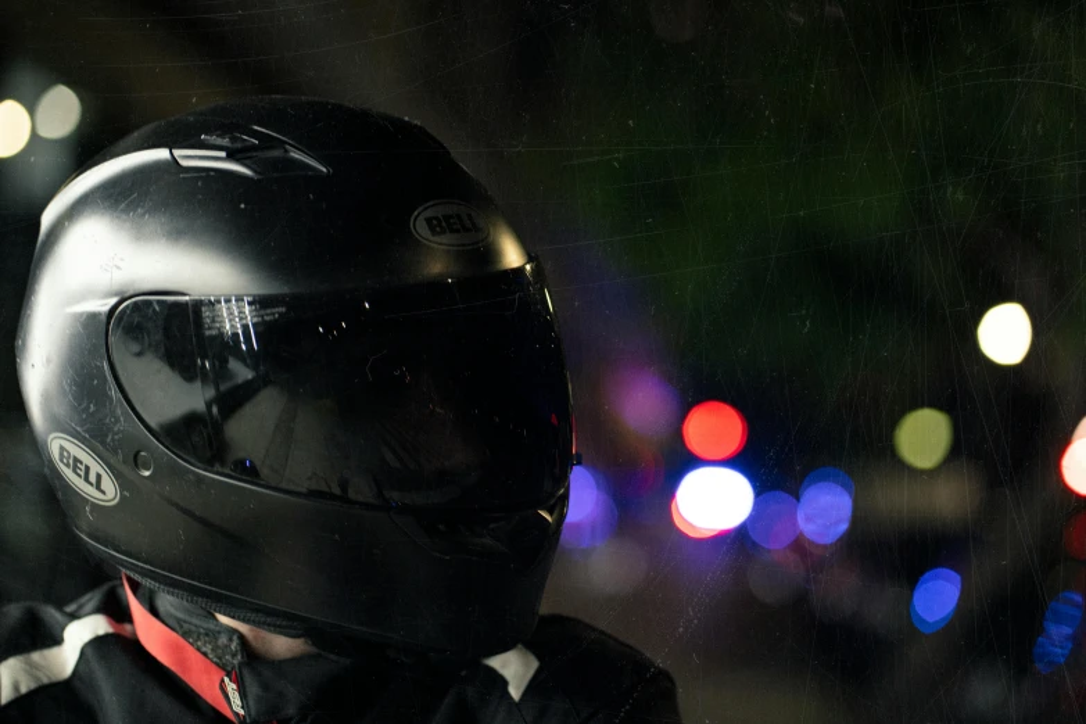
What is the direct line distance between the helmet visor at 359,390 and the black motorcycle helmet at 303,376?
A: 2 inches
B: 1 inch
B
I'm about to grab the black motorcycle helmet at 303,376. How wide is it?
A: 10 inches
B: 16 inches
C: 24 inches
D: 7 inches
A
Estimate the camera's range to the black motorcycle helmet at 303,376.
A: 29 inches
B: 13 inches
A
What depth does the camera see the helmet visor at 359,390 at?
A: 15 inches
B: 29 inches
B
